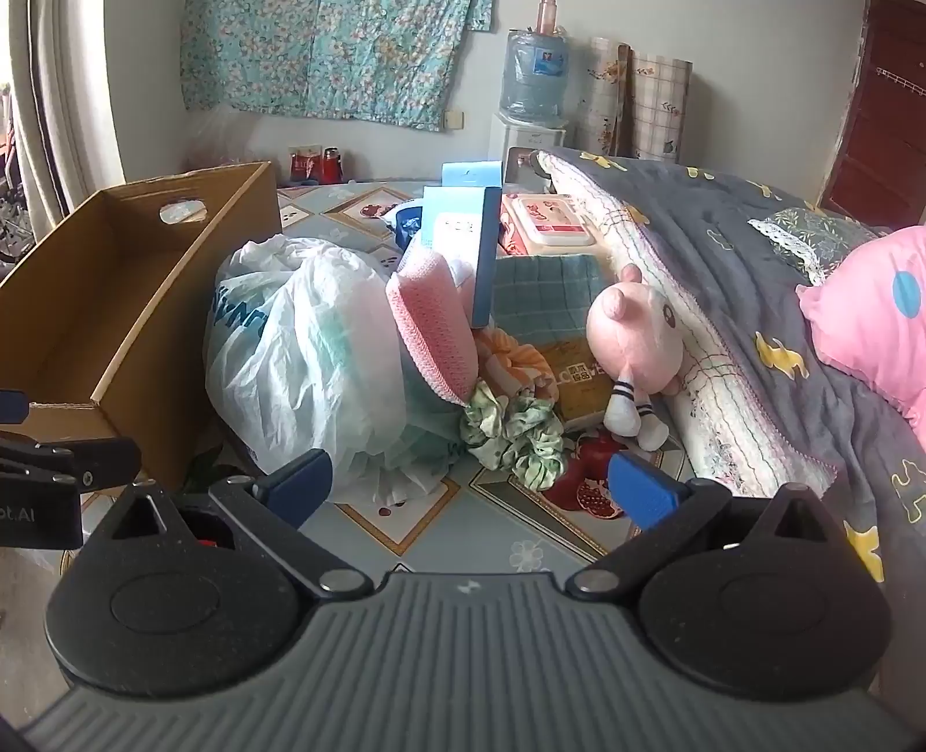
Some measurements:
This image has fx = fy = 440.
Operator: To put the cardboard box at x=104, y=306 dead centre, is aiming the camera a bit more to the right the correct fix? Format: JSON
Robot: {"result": "no"}
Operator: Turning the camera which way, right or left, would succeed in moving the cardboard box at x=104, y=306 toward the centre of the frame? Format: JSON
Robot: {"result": "left"}
